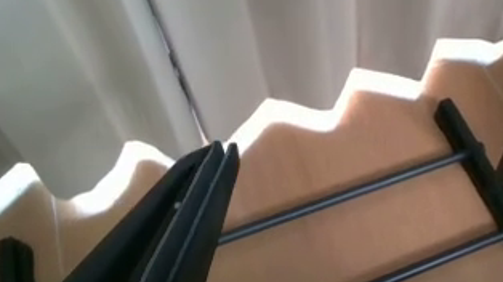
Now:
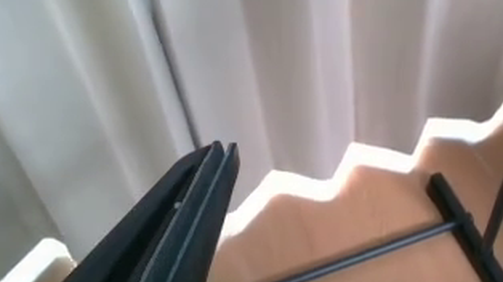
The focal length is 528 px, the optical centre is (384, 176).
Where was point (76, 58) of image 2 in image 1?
out of view
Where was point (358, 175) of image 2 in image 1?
[359, 101]
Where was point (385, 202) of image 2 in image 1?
[388, 131]
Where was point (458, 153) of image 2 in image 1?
[470, 75]
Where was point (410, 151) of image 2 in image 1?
[418, 77]
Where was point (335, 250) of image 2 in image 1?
[334, 183]
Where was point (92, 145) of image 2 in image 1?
[55, 63]
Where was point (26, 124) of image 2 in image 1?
out of view
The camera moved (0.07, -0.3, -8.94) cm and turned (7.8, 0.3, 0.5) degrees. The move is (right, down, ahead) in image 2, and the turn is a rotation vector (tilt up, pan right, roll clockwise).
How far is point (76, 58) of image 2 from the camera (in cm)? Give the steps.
Match in image 1: out of view, so can't triangulate
Depth ≈ 70.7 cm
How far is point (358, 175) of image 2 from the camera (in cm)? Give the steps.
Match in image 1: (359, 101)
Lens distortion: small
With the camera's turn undone = (359, 101) rotated by (-7.8, -0.3, -0.5) degrees = (356, 174)
Parallax in x = 356 − 358 = -2 px, too small to triangulate
Depth ≈ 113.2 cm
